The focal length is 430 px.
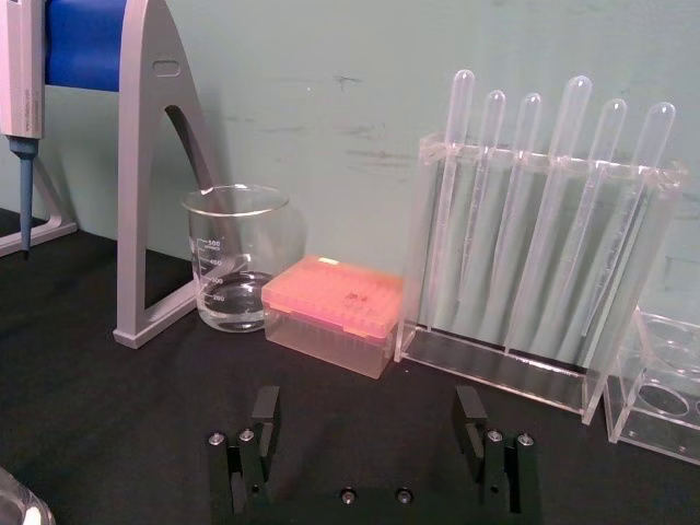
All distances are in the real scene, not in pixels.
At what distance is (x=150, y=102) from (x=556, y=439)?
15.24 inches

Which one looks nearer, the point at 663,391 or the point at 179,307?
the point at 663,391

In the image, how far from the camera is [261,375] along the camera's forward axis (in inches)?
13.57

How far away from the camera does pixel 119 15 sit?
325 millimetres

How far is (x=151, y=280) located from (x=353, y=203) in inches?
9.59

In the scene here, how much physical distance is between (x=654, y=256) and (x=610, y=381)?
113 mm

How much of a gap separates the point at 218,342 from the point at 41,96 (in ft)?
0.83

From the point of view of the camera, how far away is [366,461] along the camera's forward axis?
0.28 meters

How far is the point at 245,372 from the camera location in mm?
348

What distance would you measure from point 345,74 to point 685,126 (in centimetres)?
24.8

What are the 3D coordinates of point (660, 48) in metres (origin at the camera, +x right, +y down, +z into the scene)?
(0.198, -0.136, 0.270)

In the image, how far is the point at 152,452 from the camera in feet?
0.90

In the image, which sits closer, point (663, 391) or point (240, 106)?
point (663, 391)

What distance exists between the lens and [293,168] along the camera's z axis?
41.9 centimetres

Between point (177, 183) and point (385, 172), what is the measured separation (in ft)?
0.82

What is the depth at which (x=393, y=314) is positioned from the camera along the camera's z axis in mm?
346

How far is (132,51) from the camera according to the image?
31.2 cm

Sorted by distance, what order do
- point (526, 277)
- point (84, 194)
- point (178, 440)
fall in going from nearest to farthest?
point (178, 440) → point (526, 277) → point (84, 194)

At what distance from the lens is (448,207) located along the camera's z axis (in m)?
0.36

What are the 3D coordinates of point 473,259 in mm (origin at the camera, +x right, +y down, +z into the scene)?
(108, -3, 370)

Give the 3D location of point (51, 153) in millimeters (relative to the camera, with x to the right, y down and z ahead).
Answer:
(-388, -143, 560)

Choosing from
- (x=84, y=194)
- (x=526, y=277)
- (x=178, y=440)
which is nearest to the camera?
(x=178, y=440)

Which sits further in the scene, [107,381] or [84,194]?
[84,194]
